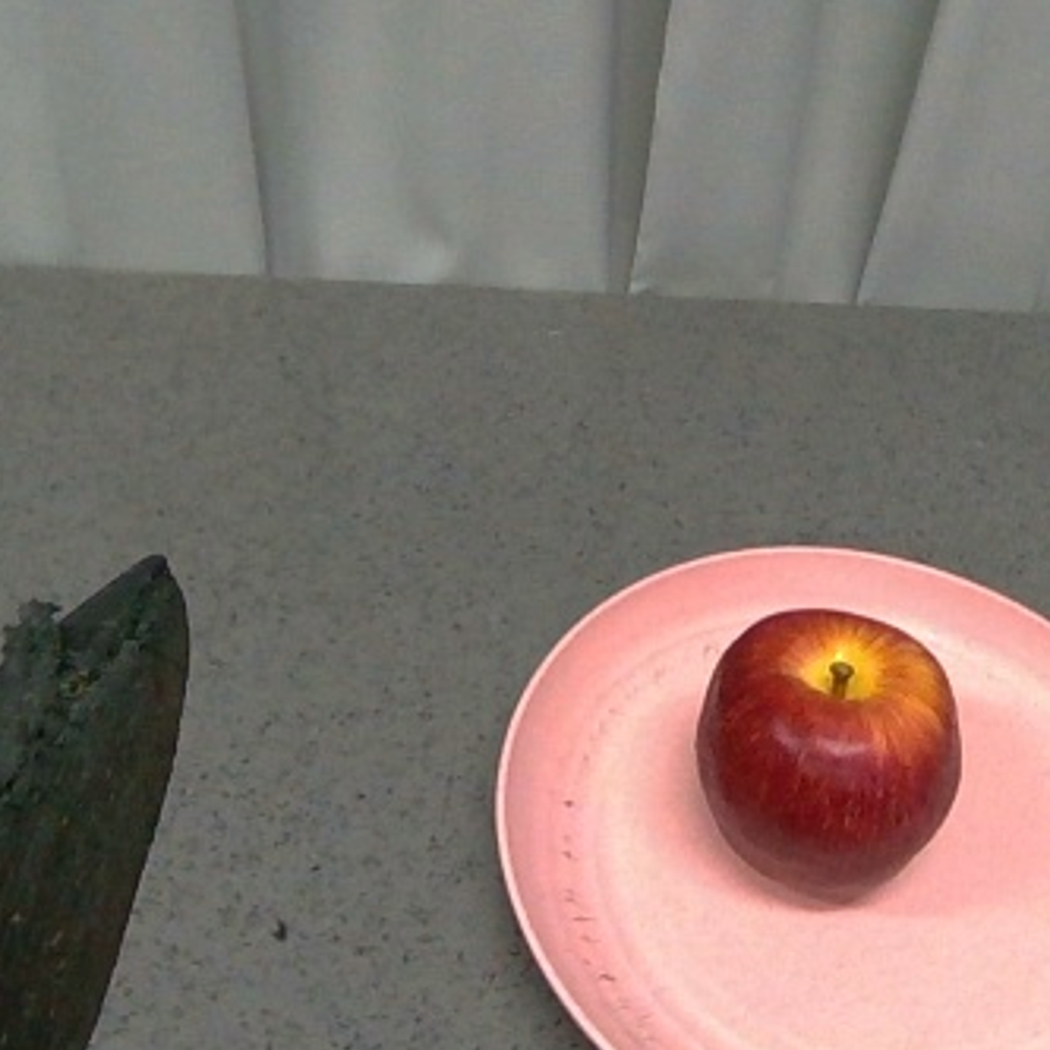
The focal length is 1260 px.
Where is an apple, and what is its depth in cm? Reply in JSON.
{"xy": [824, 729], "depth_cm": 35.2}
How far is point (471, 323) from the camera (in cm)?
67.4
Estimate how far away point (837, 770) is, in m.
0.348
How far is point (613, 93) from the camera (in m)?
0.652
